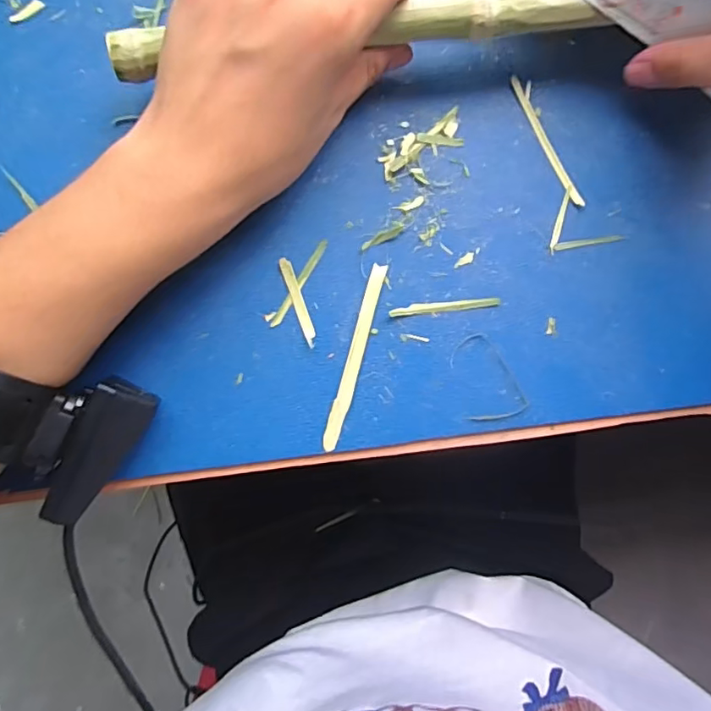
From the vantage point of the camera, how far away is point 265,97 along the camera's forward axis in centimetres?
23.6

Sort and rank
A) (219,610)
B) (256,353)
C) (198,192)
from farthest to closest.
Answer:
(219,610)
(256,353)
(198,192)

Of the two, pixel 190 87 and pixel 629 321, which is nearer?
pixel 190 87

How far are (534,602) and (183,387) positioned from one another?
14.13 inches

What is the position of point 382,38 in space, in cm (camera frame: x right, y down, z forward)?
(1.3, -15.4, 26.6)

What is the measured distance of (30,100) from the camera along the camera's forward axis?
0.291 meters

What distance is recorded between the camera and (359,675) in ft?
1.326

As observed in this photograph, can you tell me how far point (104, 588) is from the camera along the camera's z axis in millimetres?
1046

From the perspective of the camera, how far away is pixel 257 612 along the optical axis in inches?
21.56

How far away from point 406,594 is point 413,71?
0.429 m

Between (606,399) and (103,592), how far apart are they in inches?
41.60

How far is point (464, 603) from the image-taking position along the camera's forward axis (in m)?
0.478

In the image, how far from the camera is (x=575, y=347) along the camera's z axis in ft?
1.013

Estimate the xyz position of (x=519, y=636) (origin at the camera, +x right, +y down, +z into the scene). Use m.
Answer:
(0.130, 0.223, 0.435)

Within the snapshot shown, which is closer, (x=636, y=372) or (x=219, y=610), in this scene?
(x=636, y=372)

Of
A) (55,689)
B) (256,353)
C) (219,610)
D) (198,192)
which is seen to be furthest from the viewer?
(55,689)

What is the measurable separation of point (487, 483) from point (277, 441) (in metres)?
0.398

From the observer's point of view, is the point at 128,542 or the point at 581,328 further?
the point at 128,542

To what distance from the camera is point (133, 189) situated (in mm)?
233

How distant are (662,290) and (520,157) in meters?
0.112

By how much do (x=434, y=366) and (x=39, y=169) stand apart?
0.236 metres

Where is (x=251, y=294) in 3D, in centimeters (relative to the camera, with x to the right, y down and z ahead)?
(-5.6, -3.3, 29.4)

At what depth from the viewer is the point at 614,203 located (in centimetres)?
31.1
